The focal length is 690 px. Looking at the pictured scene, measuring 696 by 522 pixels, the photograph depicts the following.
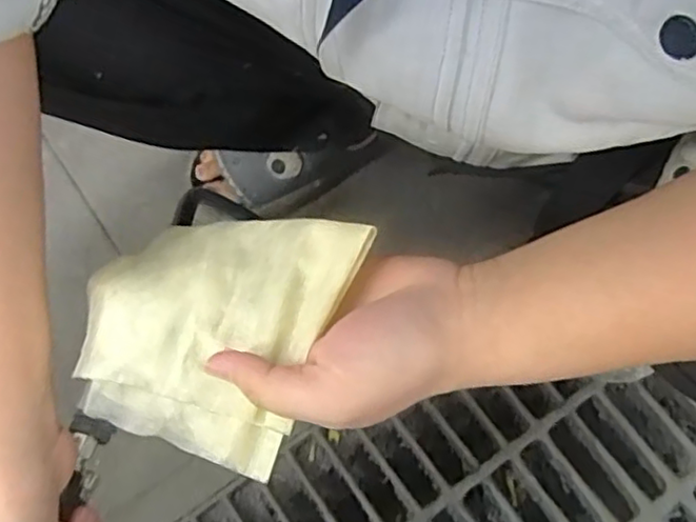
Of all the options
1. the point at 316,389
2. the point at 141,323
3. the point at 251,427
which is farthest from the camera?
the point at 141,323

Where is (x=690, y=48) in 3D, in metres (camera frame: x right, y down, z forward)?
(0.106, -0.066, 0.216)

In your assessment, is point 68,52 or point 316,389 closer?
point 316,389

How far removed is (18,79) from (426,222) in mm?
494

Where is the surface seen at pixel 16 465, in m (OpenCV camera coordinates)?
(-0.161, 0.099, 0.334)

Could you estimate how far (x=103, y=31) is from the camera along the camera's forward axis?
0.40 meters

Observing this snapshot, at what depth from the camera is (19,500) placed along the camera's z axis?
1.094 feet

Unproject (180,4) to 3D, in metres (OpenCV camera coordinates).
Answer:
(-0.101, -0.154, 0.421)

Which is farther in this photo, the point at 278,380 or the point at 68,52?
the point at 68,52

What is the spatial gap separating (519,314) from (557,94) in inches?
3.64

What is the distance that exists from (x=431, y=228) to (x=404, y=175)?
0.218 feet

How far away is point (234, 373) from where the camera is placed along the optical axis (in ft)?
1.01

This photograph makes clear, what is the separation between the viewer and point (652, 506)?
0.67 meters

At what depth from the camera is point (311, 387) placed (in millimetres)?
291

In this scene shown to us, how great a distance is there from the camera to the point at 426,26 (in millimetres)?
244

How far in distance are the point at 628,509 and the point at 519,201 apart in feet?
1.09

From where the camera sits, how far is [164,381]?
33.2cm

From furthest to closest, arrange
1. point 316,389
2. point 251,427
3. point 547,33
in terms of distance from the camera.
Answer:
point 251,427
point 316,389
point 547,33

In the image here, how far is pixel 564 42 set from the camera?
0.817 ft

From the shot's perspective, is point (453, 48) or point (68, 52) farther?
point (68, 52)

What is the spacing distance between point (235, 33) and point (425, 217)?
0.37 m

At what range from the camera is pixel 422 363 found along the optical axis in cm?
29.4

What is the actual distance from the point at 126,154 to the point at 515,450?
1.721 ft
